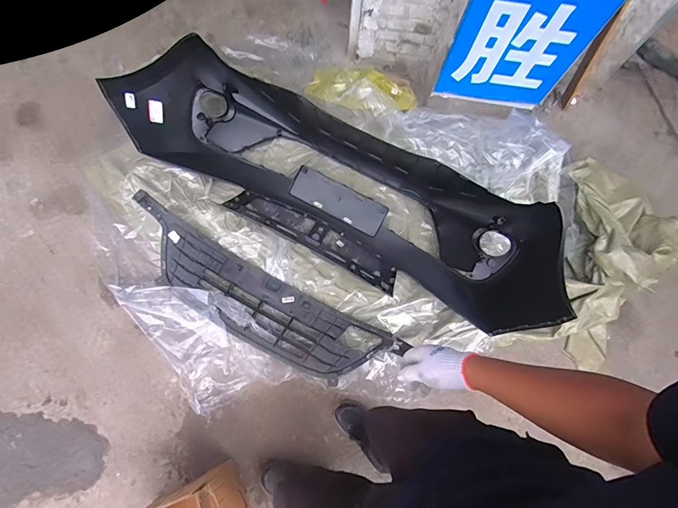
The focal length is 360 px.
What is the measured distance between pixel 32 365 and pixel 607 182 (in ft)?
8.33

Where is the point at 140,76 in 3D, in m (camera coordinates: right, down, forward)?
(-0.724, -0.649, 1.307)

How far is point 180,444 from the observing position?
129.1cm

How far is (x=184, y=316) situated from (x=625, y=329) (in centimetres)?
185.3

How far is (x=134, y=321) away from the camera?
1366 millimetres

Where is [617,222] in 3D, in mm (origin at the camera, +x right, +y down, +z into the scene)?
(1205, -138, 1552)

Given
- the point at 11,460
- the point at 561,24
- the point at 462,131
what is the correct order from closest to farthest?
1. the point at 11,460
2. the point at 561,24
3. the point at 462,131

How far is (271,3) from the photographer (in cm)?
186.5

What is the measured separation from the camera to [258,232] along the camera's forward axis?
1.53m

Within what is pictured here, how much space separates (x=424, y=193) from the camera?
5.357ft

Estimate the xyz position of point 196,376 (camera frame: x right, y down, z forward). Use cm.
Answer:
(-54.1, 46.7, 136.3)

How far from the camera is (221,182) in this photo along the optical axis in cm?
156.5

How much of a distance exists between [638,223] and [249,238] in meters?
1.80

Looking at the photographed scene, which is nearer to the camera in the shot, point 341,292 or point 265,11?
point 341,292

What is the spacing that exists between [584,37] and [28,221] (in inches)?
92.94

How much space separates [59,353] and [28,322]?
0.16m

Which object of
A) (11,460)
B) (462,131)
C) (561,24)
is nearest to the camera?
(11,460)

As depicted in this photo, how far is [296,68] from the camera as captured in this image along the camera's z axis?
1788 millimetres

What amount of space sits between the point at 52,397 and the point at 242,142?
3.938ft

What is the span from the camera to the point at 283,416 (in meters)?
1.34

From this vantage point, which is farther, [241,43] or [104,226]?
[241,43]

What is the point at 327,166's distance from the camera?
169.2 centimetres

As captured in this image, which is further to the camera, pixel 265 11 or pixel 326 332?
pixel 265 11
